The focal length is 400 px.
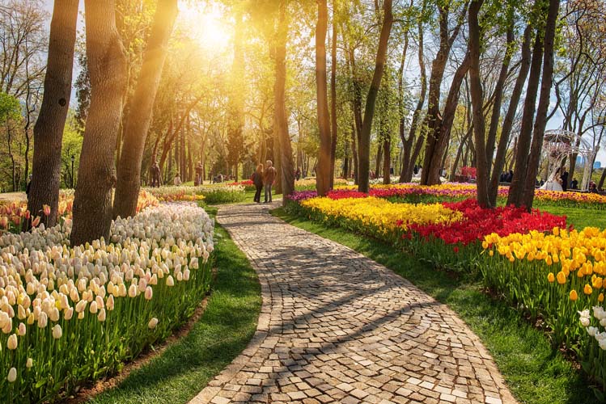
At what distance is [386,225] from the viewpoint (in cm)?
870

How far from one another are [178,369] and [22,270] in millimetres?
1828

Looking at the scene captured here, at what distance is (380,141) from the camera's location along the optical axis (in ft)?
91.6

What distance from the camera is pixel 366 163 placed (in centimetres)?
1515

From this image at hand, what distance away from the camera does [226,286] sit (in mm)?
5758

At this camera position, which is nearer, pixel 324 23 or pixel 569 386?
pixel 569 386

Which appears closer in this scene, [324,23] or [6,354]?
[6,354]

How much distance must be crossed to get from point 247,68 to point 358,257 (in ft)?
70.6

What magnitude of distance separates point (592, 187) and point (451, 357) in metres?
28.1

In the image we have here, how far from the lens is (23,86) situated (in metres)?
33.8

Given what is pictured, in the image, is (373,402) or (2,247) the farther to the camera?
(2,247)

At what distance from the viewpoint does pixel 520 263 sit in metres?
4.83

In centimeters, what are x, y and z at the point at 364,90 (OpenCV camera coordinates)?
(360, -657, 2361)

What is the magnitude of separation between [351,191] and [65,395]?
44.1 ft

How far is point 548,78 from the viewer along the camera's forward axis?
8.99m

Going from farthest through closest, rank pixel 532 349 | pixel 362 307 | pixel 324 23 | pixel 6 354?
pixel 324 23
pixel 362 307
pixel 532 349
pixel 6 354

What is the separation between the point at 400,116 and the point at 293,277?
20.4 meters

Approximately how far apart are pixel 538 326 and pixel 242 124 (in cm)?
3663

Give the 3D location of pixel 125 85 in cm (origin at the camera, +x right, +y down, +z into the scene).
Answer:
(-276, -182, 627)

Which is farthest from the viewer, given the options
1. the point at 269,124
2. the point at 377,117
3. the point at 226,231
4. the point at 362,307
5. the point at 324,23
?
the point at 269,124

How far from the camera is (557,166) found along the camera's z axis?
83.4ft

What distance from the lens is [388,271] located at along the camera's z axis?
22.8ft

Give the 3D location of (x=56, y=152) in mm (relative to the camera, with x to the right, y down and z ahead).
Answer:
(-4280, -863, 6988)
